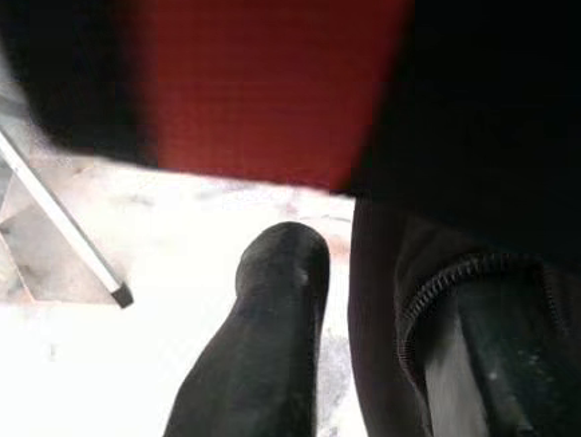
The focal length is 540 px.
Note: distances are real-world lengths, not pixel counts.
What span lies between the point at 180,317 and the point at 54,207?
244mm

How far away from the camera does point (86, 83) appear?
76mm

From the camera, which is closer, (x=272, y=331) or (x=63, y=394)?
(x=272, y=331)

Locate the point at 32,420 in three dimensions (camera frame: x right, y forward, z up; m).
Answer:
(-0.383, 0.819, -0.301)

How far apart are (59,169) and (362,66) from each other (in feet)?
3.57

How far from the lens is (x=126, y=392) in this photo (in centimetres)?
80.5

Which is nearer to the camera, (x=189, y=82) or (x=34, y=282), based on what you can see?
(x=189, y=82)

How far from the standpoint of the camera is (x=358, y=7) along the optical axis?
62 millimetres

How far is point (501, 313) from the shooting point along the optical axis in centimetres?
6.6

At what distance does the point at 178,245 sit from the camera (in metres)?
0.91

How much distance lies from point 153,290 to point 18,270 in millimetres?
260

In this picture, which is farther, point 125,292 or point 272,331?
point 125,292

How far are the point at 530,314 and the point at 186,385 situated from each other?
0.146 ft

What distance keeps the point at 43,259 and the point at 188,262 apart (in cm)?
26.5

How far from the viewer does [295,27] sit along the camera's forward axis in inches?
2.52

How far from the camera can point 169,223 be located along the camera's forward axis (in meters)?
0.94

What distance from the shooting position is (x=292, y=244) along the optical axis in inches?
3.69

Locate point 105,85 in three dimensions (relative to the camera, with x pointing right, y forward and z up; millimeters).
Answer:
(-25, 75, 18)

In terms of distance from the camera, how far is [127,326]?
0.86 metres

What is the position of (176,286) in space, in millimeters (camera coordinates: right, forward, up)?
(-181, 871, -109)

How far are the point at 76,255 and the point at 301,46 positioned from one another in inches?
37.34
